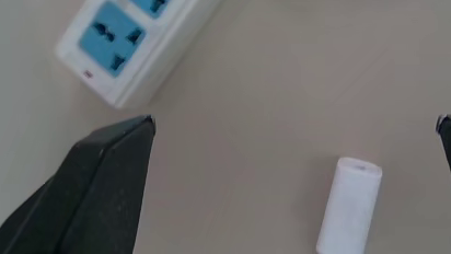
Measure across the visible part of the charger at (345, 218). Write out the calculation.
Real size ≈ 2.2 cm
Endpoints: (325, 213), (370, 224)
Apparent size = sqrt((370 - 325)^2 + (224 - 213)^2) = 46 px
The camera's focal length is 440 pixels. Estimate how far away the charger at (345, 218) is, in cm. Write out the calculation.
Distance = focal length * real size / apparent size = 440 * 2.2 / 46 = 21.0 cm
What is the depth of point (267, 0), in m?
0.240
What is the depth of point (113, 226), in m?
0.075
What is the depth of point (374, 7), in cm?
22.6
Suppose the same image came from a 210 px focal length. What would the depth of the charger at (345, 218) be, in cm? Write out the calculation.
Distance = focal length * real size / apparent size = 210 * 2.2 / 46 = 10.0 cm
